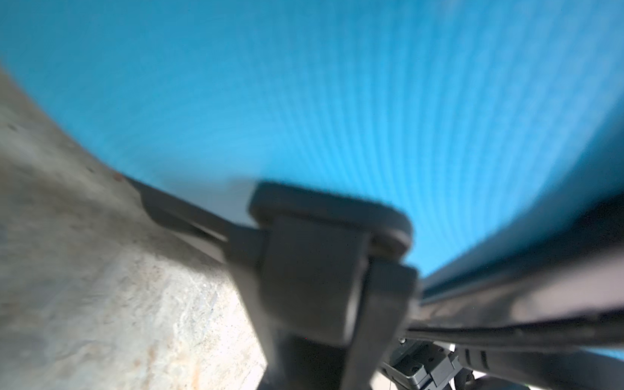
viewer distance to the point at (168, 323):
11.6 centimeters
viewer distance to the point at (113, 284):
9.0 centimeters
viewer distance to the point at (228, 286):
16.1 centimeters
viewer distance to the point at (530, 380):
12.4 centimeters
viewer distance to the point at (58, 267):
7.4 centimeters
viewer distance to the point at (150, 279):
10.5 centimeters
